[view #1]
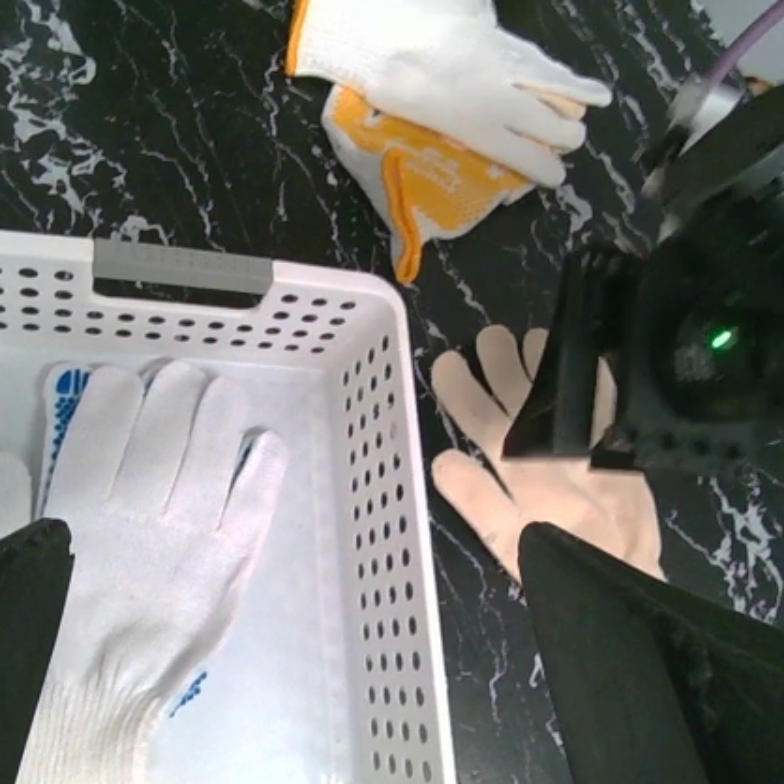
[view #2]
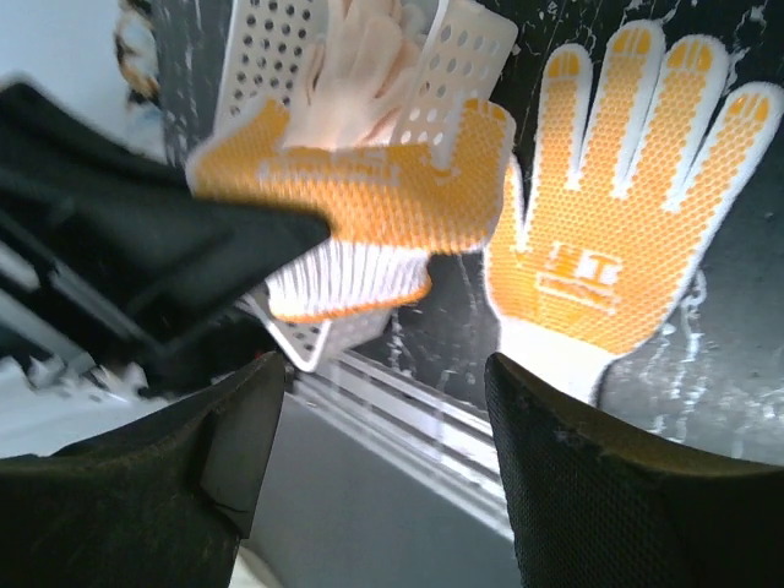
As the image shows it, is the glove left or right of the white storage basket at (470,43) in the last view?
right
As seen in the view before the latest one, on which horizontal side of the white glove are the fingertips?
right
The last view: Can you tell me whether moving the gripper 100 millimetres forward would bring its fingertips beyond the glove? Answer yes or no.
No.
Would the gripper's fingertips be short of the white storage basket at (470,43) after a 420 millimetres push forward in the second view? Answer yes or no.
No.
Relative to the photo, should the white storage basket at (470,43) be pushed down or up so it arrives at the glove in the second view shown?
down
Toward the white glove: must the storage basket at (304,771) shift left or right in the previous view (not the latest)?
left
